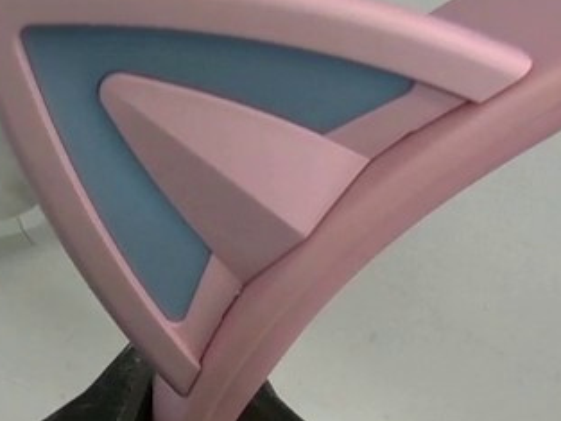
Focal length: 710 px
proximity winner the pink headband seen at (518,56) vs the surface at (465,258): the pink headband seen at (518,56)
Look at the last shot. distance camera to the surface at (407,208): 7.4 cm
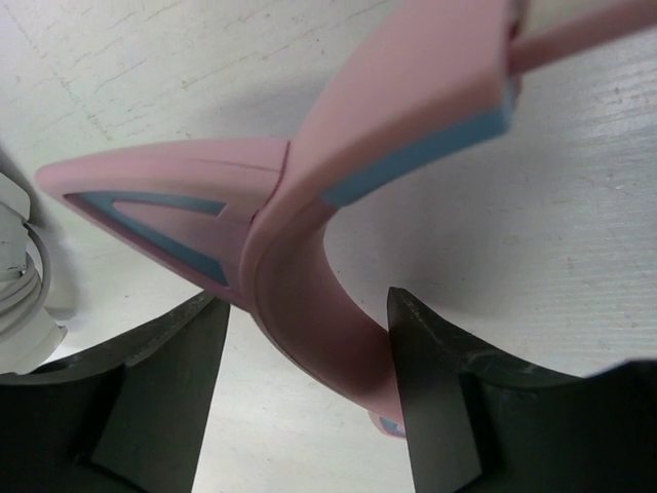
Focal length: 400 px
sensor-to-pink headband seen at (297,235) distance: 8.8 cm
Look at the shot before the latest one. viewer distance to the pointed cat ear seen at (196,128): 7.3 cm
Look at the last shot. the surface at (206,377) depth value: 12.5 cm
